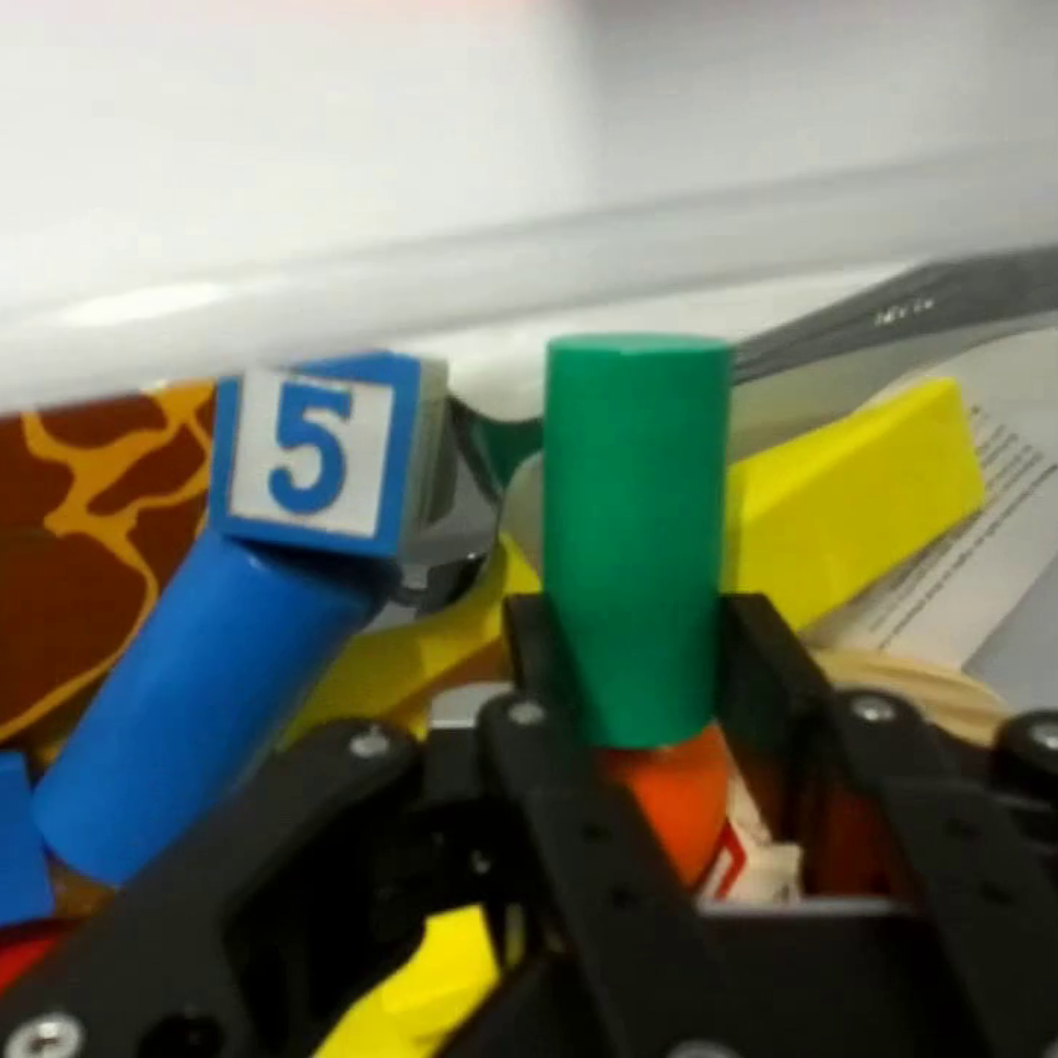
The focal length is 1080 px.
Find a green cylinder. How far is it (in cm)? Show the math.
Pixel: (635, 484)
Edge pixels: (622, 748), (640, 334)
Span in the image = sqrt((640 - 622)^2 + (748 - 334)^2) = 414 px
Real span ≈ 6.2 cm
Distance = focal length * real span / span in the image = 1080 * 6.2 / 414 = 16.2 cm
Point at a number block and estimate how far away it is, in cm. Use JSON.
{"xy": [310, 453], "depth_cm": 15.6}
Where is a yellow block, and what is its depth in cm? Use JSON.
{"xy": [855, 501], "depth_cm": 19.2}
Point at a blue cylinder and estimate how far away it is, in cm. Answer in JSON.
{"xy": [200, 704], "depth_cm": 16.8}
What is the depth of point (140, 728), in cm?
16.9
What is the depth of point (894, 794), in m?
0.103
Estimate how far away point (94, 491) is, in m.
0.178
